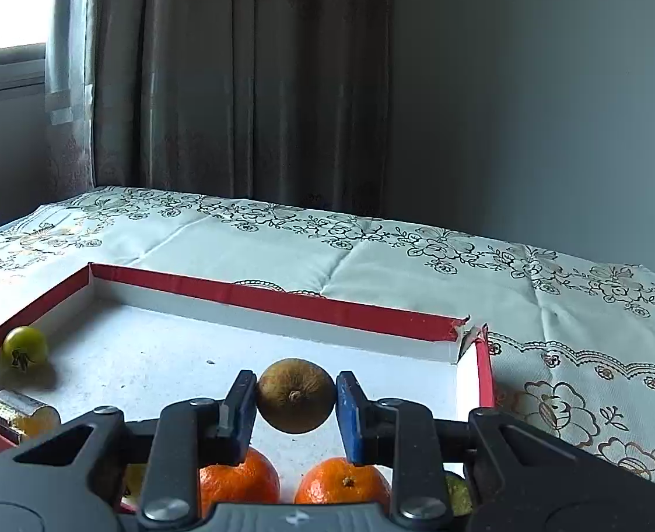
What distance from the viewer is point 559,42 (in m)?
0.839

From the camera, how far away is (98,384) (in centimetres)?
25.1

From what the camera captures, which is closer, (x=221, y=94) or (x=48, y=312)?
(x=48, y=312)

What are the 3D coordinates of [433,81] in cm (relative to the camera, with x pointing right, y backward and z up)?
(29.8, -111.2, 51.1)

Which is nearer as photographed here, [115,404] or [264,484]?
[264,484]

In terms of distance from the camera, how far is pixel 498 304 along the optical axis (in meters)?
0.391

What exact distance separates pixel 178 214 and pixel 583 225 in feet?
2.949

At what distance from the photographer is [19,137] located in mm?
706

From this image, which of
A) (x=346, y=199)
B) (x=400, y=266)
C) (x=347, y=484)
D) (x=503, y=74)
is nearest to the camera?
(x=347, y=484)

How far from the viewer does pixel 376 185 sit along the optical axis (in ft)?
4.306

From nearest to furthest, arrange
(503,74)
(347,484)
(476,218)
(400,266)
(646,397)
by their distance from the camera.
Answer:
(347,484)
(646,397)
(400,266)
(503,74)
(476,218)

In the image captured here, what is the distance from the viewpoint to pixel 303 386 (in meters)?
0.123

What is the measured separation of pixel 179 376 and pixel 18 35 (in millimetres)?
878

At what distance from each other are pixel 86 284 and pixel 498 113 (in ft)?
3.341

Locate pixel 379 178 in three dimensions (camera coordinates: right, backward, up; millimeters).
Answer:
(161, -1302, 265)

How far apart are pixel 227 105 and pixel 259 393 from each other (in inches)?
32.92

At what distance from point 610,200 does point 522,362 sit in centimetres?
78.5

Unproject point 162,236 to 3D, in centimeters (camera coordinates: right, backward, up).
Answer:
(-19.3, -48.6, 3.5)

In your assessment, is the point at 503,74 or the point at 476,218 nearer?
the point at 503,74

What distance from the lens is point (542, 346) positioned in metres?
0.328

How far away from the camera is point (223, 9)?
76.1 centimetres

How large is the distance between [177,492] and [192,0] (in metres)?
0.891

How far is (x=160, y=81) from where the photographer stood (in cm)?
69.3
